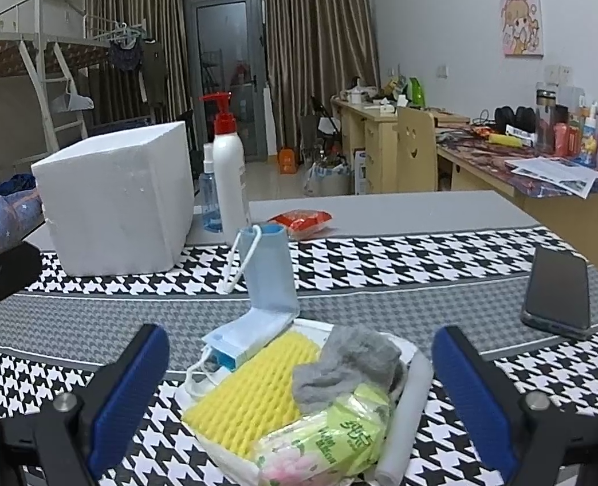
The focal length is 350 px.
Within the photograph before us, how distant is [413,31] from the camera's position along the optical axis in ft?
7.64

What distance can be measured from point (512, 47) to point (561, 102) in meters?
0.48

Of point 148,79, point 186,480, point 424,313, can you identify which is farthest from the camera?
point 148,79

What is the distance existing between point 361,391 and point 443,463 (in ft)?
0.25

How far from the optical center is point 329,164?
2670 mm

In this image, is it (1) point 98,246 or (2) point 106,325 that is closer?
(2) point 106,325

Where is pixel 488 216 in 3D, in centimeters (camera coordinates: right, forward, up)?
(30.5, 50.5, 4.1)

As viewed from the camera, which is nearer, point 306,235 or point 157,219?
point 157,219

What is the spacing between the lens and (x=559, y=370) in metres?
0.22

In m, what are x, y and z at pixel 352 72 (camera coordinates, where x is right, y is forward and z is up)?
(0.589, 3.506, 1.864)

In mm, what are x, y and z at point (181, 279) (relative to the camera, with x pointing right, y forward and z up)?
(-137, 395, -44)

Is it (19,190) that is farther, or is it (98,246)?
(19,190)

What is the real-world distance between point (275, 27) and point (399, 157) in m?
2.79

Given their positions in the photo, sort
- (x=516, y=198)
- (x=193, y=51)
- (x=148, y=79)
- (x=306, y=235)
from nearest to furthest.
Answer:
(x=306, y=235) → (x=516, y=198) → (x=148, y=79) → (x=193, y=51)

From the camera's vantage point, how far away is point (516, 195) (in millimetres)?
641

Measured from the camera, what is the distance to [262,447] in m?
0.17

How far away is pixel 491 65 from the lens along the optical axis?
141.5 centimetres

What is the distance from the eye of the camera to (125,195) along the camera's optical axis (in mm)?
360

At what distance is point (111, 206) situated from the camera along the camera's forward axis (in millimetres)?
364

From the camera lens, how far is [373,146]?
1.99 meters

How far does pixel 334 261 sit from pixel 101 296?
284 millimetres

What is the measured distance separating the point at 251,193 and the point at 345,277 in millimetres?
2696

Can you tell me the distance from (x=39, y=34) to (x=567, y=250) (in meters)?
2.45
